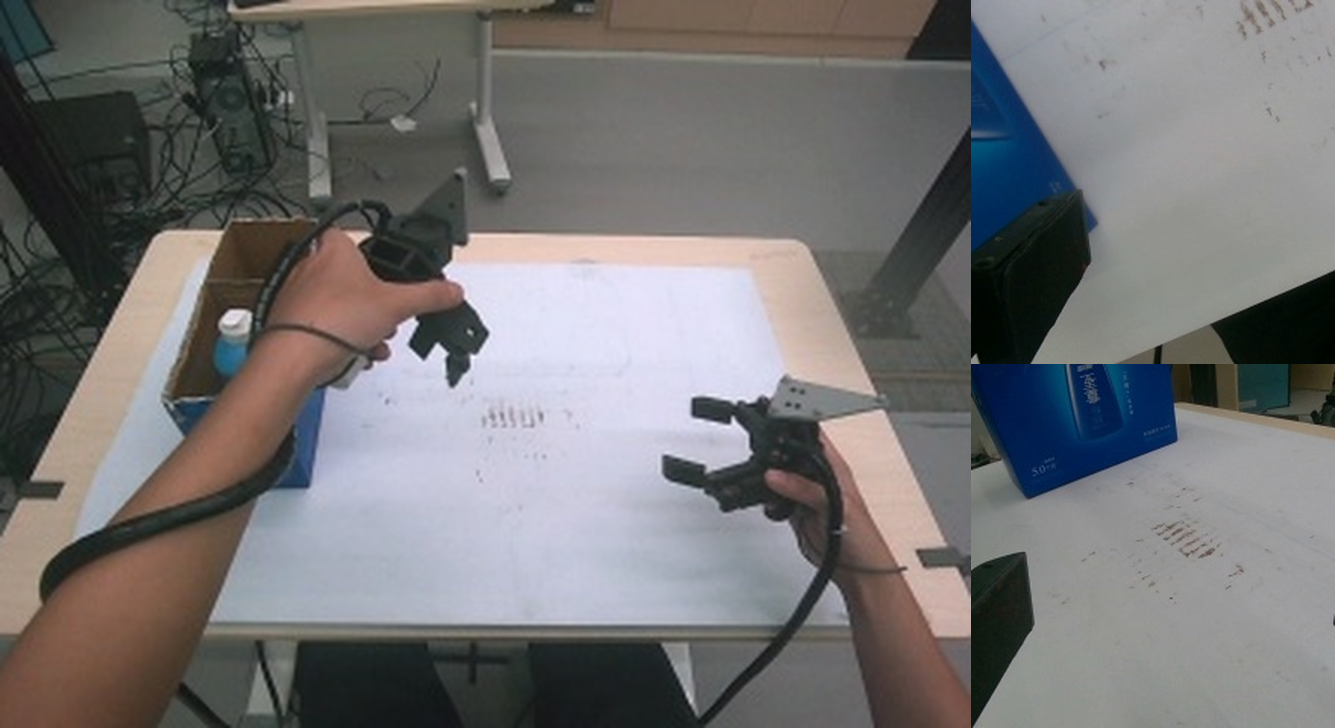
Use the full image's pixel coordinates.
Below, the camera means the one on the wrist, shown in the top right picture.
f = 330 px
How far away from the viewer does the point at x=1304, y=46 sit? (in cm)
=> Roughly 25.2 centimeters.
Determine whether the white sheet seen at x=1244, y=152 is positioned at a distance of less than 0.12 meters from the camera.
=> No.
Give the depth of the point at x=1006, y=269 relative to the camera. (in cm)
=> Roughly 6.6 centimeters.
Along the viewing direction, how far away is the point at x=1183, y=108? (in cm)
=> Roughly 27.8 centimeters.
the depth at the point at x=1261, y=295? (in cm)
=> Roughly 30.5 centimeters.
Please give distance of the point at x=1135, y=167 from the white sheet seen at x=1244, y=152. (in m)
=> Roughly 0.096 meters.
